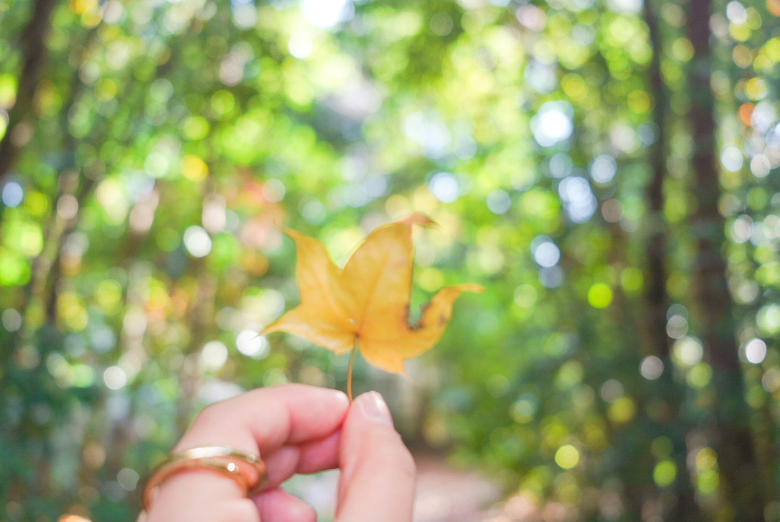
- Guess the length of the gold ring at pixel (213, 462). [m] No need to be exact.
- 0.02 m.
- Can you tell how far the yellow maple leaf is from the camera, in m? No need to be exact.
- 0.15 m.
